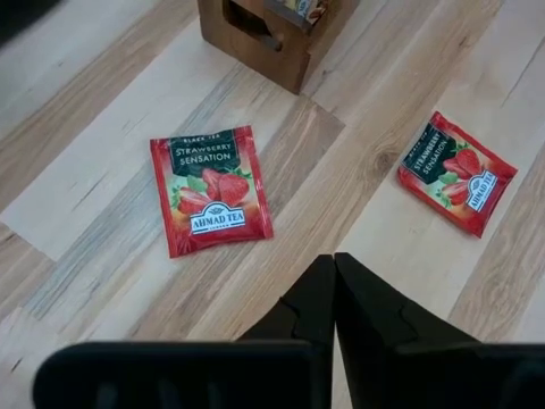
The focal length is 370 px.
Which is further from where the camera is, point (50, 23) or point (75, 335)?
point (50, 23)

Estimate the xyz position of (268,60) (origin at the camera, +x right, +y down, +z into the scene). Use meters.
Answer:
(-0.002, -0.093, 0.239)

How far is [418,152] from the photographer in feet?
0.83

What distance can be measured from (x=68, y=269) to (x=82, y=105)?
0.339 feet

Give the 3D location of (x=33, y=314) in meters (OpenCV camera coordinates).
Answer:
(-0.134, 0.062, 0.217)

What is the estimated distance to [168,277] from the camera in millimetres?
226

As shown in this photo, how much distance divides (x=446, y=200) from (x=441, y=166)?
25 mm

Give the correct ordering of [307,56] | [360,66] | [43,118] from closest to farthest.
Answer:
[307,56] → [43,118] → [360,66]

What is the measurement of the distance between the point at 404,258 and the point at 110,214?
0.19 m

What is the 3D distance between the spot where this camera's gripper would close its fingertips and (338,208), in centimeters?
13.9

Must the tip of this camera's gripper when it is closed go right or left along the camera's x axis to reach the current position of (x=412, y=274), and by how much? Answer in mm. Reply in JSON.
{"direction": "right", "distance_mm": 75}

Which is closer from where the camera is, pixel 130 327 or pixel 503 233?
pixel 130 327

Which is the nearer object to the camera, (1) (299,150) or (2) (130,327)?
(2) (130,327)

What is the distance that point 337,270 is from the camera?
0.299 feet

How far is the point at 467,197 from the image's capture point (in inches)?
9.82

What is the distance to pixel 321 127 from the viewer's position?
0.25 metres

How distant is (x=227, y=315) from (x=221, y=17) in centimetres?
18.0

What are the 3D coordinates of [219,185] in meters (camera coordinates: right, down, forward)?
(-0.033, -0.012, 0.235)

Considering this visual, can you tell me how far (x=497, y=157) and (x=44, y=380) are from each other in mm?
297

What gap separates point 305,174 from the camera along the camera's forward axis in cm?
24.6

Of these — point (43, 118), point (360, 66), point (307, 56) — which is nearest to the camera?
point (307, 56)

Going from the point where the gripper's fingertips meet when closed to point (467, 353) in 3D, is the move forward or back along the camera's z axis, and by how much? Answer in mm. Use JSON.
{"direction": "back", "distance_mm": 73}

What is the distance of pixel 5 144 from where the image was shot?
23.5cm

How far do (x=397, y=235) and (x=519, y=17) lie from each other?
21.9 centimetres

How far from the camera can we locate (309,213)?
24.1cm

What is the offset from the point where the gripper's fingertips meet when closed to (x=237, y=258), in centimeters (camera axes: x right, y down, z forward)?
(-4.0, 1.4, 12.3)

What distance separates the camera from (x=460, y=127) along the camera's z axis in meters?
0.26
